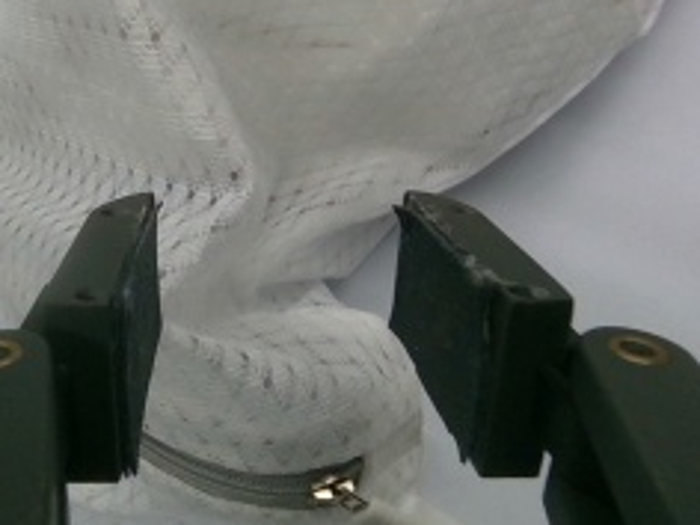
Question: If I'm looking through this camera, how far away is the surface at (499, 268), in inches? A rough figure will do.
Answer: 3

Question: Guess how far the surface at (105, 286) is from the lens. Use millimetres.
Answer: 73

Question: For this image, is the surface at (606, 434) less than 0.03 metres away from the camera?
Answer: no

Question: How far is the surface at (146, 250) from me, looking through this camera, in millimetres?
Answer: 91

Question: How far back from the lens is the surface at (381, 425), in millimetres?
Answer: 143

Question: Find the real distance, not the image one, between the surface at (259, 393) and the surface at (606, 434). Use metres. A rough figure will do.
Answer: 0.09

